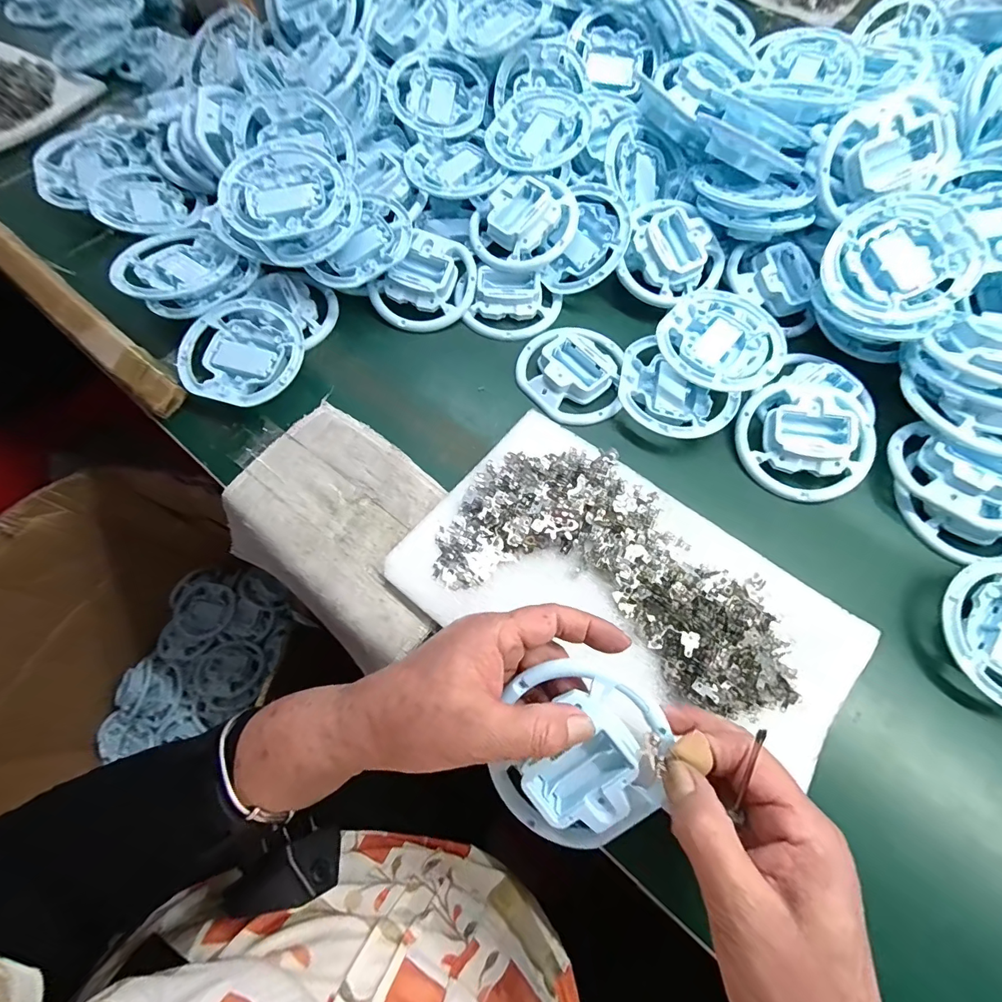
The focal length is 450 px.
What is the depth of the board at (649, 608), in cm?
32.2
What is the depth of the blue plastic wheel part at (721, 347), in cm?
39.0
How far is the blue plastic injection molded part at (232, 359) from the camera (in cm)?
39.5
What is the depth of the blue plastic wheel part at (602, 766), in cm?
24.9
